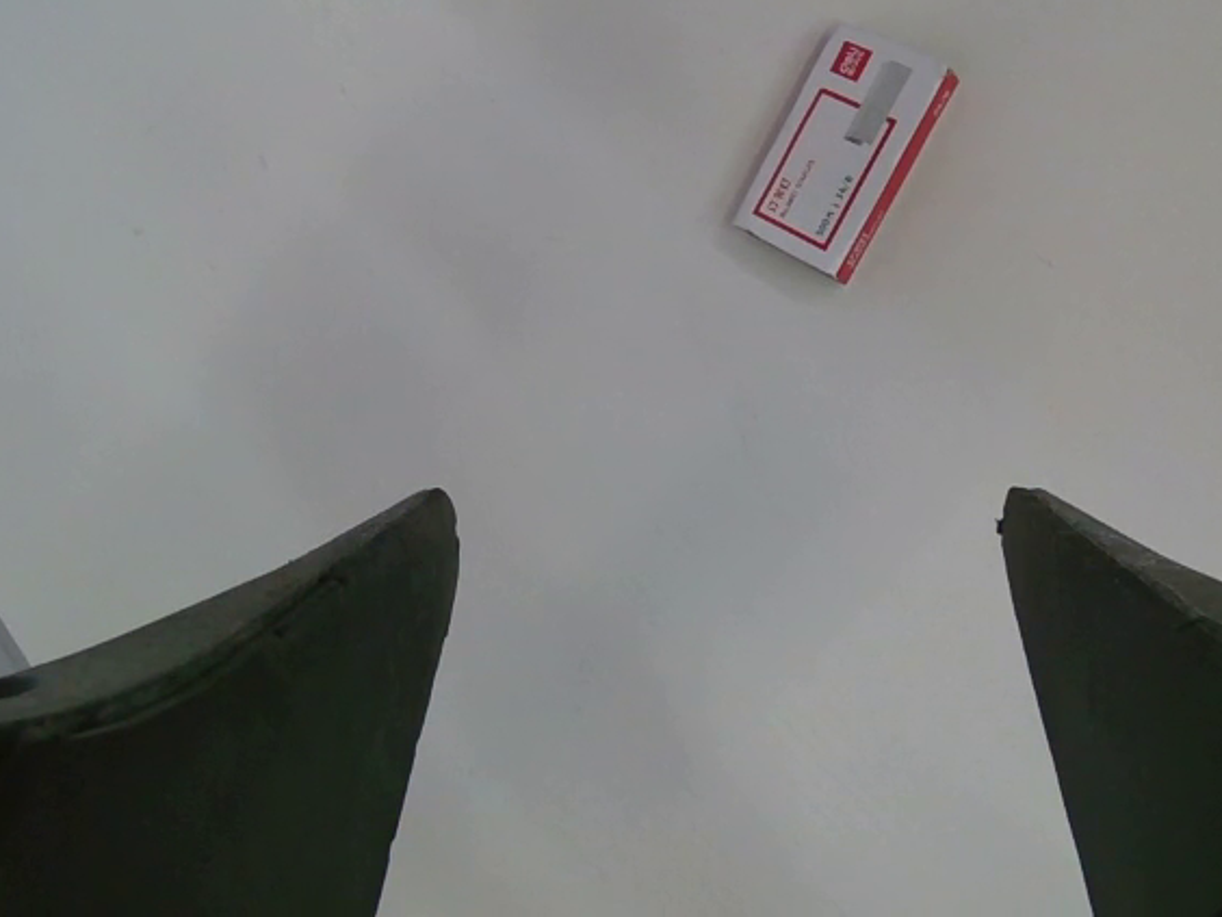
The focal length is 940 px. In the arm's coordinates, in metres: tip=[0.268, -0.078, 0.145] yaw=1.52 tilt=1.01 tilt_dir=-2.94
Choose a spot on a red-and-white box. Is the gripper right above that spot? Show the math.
Red-and-white box: pixel (872, 102)
Going straight down, the gripper lands at: (900, 495)
Offset right in the picture: about -0.006 m
Offset up in the picture: about 0.116 m
Picture right, in the arm's axes = (cos(yaw), sin(yaw)) = (cos(1.52), sin(1.52)) = (0.051, 0.999)
Picture up, in the arm's axes = (-sin(yaw), cos(yaw)) = (-0.999, 0.051)
Move = offset right * picture right + offset up * picture up = -0.006 * (0.051, 0.999) + 0.116 * (-0.999, 0.051) = (-0.116, 0.000) m
New position = tip + move = (0.268, -0.078) + (-0.116, 0.000) = (0.152, -0.078) m
Length of the move = sqrt((-0.116)^2 + 0.000^2) = 0.116 m
Lined up (within 0.02 m)? 0.116 >= 0.02, so no
